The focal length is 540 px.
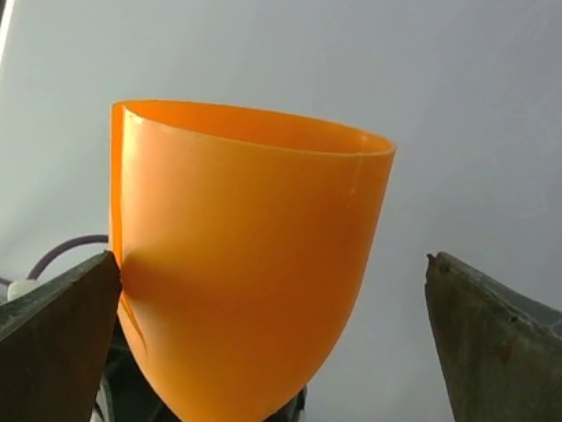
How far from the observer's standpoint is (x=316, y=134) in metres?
0.18

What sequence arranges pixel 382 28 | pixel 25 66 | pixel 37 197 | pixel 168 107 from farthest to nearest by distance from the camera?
pixel 37 197 → pixel 25 66 → pixel 382 28 → pixel 168 107

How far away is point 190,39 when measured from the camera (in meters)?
0.64

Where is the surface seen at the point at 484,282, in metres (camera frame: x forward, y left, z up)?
(0.116, -0.044, -0.015)

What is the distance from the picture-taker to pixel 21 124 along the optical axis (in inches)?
27.43

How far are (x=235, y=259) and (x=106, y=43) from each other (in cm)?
60.9

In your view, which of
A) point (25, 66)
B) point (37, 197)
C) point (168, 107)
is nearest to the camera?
point (168, 107)

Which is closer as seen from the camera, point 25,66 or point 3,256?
point 25,66

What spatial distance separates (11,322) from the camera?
94 millimetres

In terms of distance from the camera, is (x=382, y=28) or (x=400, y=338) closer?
(x=382, y=28)

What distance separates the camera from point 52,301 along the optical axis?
105mm

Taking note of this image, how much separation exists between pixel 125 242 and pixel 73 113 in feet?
2.00

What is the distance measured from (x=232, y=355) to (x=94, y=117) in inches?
24.20

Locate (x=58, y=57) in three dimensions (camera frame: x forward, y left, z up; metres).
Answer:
(0.664, 0.279, 0.193)

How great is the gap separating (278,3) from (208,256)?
55.9 cm

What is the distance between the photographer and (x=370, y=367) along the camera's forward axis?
0.75 m

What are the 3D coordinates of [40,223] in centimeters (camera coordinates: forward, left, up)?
(73.8, 33.4, -1.7)

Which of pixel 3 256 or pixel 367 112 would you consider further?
pixel 3 256

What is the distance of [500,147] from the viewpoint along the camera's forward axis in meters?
0.65

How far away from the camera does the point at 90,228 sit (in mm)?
732

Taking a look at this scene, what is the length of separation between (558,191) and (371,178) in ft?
2.02

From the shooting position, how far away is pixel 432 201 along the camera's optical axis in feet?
2.21

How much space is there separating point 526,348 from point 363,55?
58.0cm
